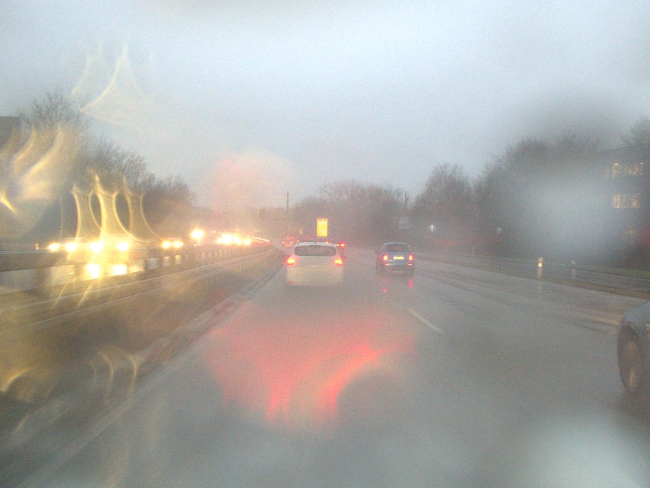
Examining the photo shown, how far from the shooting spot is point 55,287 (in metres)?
10.3

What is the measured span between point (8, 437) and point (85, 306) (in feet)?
12.5

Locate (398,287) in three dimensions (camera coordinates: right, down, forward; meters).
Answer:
(3.39, 1.90, 32.75)

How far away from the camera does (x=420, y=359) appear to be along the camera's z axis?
9331 millimetres

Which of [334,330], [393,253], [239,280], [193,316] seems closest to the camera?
[193,316]

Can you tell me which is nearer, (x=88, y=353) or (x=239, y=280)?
(x=88, y=353)

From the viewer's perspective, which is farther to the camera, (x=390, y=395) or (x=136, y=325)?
(x=136, y=325)

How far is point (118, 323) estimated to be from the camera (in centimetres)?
1205

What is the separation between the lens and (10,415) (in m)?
6.12

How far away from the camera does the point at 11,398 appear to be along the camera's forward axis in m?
6.64

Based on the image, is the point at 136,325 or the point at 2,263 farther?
the point at 136,325

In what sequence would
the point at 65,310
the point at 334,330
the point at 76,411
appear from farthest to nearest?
the point at 334,330 → the point at 65,310 → the point at 76,411

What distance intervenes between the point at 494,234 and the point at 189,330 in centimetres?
5485

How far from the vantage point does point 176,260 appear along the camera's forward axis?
16874 mm

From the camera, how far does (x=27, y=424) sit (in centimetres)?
596

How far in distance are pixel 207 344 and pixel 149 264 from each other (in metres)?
3.87

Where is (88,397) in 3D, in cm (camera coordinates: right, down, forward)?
(-232, 143, 715)

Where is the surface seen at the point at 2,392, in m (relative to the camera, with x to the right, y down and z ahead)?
(-3.02, 1.32, 6.84)

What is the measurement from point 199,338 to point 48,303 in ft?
10.6

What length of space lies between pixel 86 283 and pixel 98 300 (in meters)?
0.65

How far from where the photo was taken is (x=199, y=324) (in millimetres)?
13353

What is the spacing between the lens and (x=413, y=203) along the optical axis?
207ft

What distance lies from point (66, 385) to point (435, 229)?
56982mm
